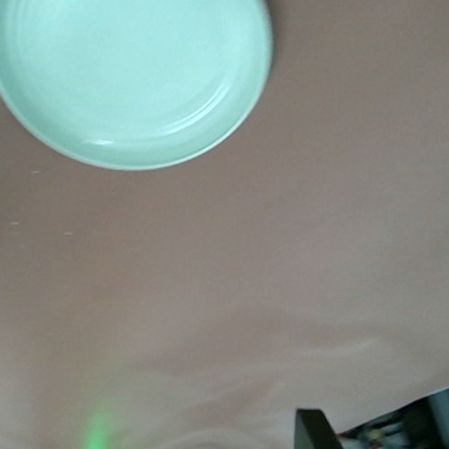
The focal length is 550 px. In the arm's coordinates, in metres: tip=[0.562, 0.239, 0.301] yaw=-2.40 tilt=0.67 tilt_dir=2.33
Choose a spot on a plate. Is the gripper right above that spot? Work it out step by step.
Plate: at (128, 24)
Where the gripper would land: (150, 1)
Gap right in the picture ≈ -0.016 m
Gap up in the picture ≈ -0.016 m
Picture right, in the arm's axes = (cos(yaw), sin(yaw)) = (cos(-2.40), sin(-2.40)) = (-0.737, -0.675)
Picture up, in the arm's axes = (-sin(yaw), cos(yaw)) = (0.675, -0.737)
Move = gap right × picture right + gap up × picture up = -0.016 × (-0.737, -0.675) + (-0.016) × (0.675, -0.737) = (0.001, 0.023) m
Target = tip + move = (0.562, 0.239) + (0.001, 0.023) = (0.563, 0.262) m
Distance to move = √(0.001² + 0.023²) = 0.023 m
Lined up (within 0.02 m)? 0.023 ≥ 0.02, so no
